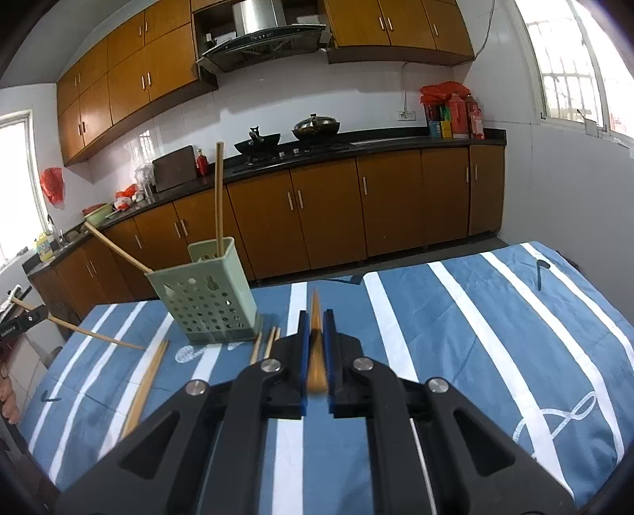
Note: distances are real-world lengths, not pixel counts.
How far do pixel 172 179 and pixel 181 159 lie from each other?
0.615 ft

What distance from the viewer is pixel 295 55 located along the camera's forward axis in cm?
138.9

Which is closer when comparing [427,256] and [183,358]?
[183,358]

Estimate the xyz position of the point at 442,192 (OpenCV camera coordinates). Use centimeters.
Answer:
(82.0, -42.8, 139.3)

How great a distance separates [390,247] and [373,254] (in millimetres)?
126

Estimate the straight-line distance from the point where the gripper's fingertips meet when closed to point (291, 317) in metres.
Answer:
0.25

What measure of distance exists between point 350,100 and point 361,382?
199.3cm

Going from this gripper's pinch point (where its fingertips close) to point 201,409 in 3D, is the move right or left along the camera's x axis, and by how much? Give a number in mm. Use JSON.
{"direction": "left", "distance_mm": 35}

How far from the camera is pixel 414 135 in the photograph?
5.612 feet

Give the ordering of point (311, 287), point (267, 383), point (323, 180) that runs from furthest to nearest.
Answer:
point (323, 180), point (311, 287), point (267, 383)

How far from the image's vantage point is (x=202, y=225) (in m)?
1.40

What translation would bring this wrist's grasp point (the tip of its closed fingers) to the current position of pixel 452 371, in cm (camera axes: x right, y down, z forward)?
(15.8, 9.6, 10.0)

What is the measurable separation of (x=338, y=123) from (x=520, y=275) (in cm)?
142.1

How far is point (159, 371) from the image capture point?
292mm

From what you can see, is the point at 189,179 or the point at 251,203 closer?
the point at 251,203

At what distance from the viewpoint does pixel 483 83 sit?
3.801ft

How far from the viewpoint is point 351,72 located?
1475 mm

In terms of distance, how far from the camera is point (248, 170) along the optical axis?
4.352ft

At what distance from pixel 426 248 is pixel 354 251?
56.2 cm

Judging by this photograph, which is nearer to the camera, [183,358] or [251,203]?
[183,358]

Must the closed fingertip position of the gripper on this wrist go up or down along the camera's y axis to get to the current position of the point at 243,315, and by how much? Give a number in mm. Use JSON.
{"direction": "down", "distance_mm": 42}

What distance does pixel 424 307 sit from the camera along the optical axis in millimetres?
337

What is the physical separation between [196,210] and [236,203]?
0.27 metres

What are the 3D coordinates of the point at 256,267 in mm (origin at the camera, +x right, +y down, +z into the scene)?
(-396, 61, 1580)

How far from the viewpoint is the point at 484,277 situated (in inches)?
14.33

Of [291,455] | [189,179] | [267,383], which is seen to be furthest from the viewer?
[189,179]

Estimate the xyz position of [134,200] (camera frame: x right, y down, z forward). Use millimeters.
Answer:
(-1613, -518, 1683)
